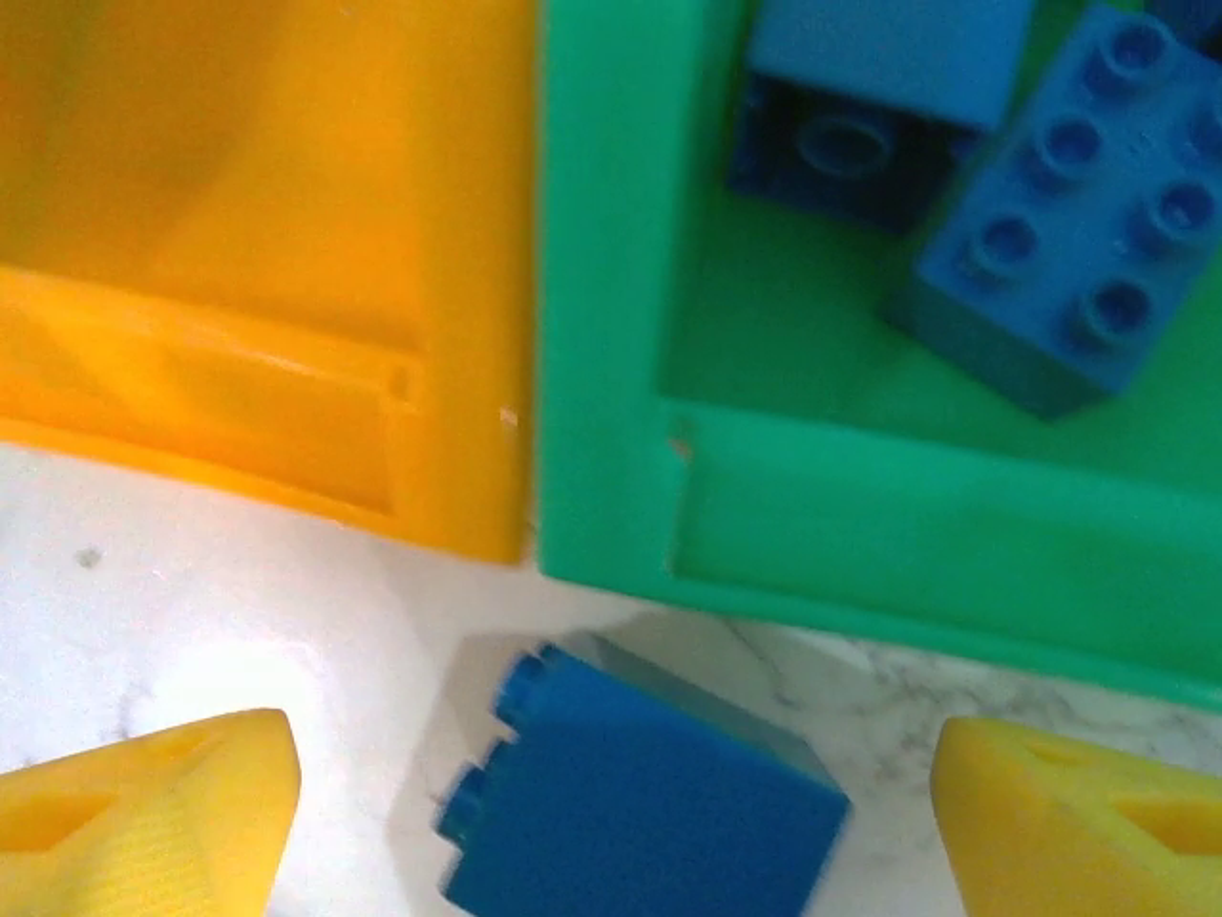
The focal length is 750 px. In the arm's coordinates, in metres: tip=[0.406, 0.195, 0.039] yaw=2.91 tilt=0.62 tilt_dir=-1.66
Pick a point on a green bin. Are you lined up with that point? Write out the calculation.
Green bin: at (611, 287)
Where the gripper would land, going straight down: (615, 754)
Error right in the image ≈ 0.004 m
Error up in the image ≈ 0.045 m
Image right, in the arm's axes = (cos(yaw), sin(yaw)) = (cos(2.91), sin(2.91)) = (-0.973, 0.230)
Image up, in the arm's axes = (-sin(yaw), cos(yaw)) = (-0.230, -0.973)
Move = error right × image right + error up × image up = 0.004 × (-0.973, 0.230) + 0.045 × (-0.230, -0.973) = (-0.014, -0.043) m
Target = tip + move = (0.406, 0.195) + (-0.014, -0.043) = (0.392, 0.152) m
Distance to move = √((-0.014)² + (-0.043)²) = 0.045 m
Lined up (within 0.02 m)? 0.045 ≥ 0.02, so no
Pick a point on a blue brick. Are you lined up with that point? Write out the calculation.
Blue brick: at (652, 812)
Where the gripper would land, going straight down: (615, 754)
Error right in the image ≈ 0.005 m
Error up in the image ≈ -0.005 m
Image right, in the arm's axes = (cos(yaw), sin(yaw)) = (cos(2.91), sin(2.91)) = (-0.973, 0.230)
Image up, in the arm's axes = (-sin(yaw), cos(yaw)) = (-0.230, -0.973)
Move = error right × image right + error up × image up = 0.005 × (-0.973, 0.230) + (-0.005) × (-0.230, -0.973) = (-0.004, 0.006) m
Target = tip + move = (0.406, 0.195) + (-0.004, 0.006) = (0.402, 0.201) m
Distance to move = √((-0.004)² + 0.006²) = 0.007 m
Lined up (within 0.02 m)? 0.007 < 0.02, so yes
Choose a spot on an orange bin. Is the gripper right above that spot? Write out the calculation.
Orange bin: at (247, 230)
Where the gripper would land, going straight down: (615, 754)
Error right in the image ≈ -0.067 m
Error up in the image ≈ 0.083 m
Image right, in the arm's axes = (cos(yaw), sin(yaw)) = (cos(2.91), sin(2.91)) = (-0.973, 0.230)
Image up, in the arm's axes = (-sin(yaw), cos(yaw)) = (-0.230, -0.973)
Move = error right × image right + error up × image up = -0.067 × (-0.973, 0.230) + 0.083 × (-0.230, -0.973) = (0.046, -0.096) m
Target = tip + move = (0.406, 0.195) + (0.046, -0.096) = (0.452, 0.099) m
Distance to move = √(0.046² + (-0.096)²) = 0.106 m
Lined up (within 0.02 m)? 0.106 ≥ 0.02, so no
